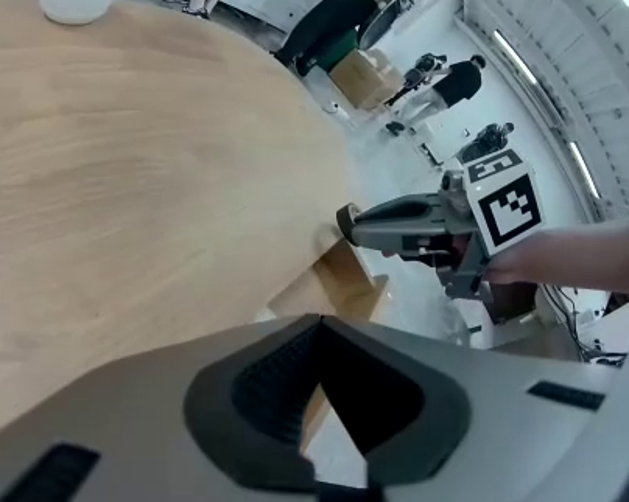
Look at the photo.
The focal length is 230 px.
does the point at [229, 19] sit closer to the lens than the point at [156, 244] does no
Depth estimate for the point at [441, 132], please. 4458 mm
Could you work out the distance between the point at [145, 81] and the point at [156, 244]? 192 mm
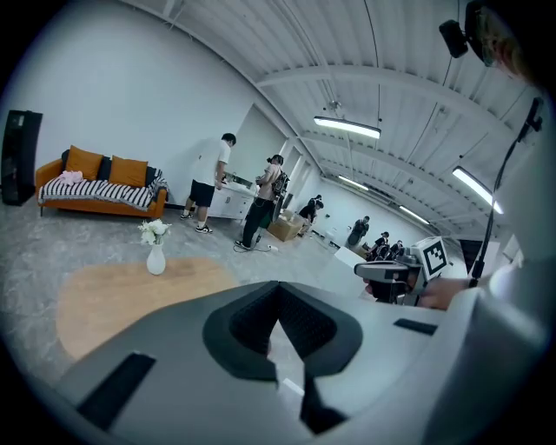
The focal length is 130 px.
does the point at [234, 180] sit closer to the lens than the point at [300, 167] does yes
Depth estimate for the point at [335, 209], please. 5370 mm
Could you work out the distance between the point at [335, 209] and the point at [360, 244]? 1817 mm
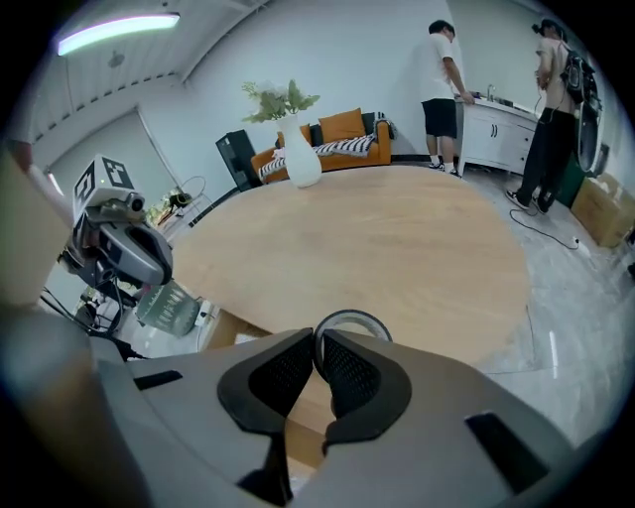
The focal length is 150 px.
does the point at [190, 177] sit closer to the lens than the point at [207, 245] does no
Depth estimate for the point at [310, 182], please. 410 mm
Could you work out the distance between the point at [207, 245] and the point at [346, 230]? 383 mm
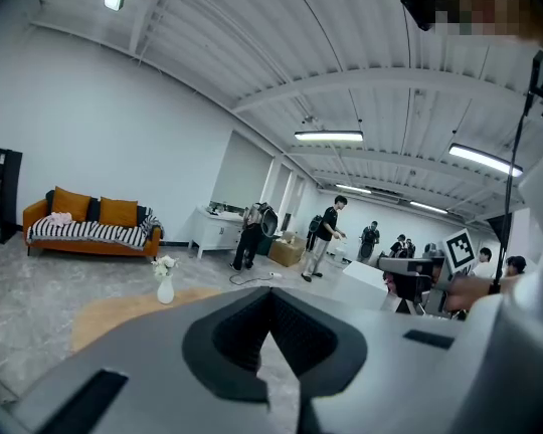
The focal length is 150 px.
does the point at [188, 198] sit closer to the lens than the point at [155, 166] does no
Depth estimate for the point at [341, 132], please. 1940 mm
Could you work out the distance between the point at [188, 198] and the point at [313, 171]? 4151 mm
